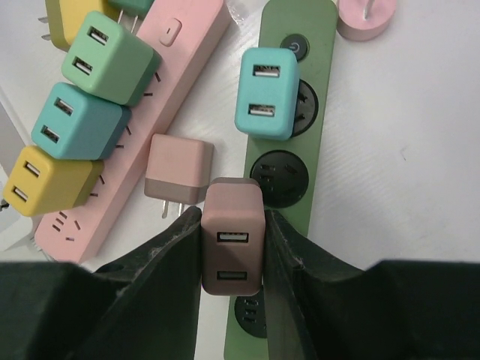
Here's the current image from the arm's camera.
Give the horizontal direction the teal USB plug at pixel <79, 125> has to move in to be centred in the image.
right
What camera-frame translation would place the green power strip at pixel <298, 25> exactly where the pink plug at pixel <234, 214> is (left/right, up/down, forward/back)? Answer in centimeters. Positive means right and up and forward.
-3.8, -10.5, -6.1
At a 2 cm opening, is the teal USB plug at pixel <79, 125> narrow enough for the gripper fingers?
no
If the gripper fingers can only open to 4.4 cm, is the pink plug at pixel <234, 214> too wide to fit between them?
no
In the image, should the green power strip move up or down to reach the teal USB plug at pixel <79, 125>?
down
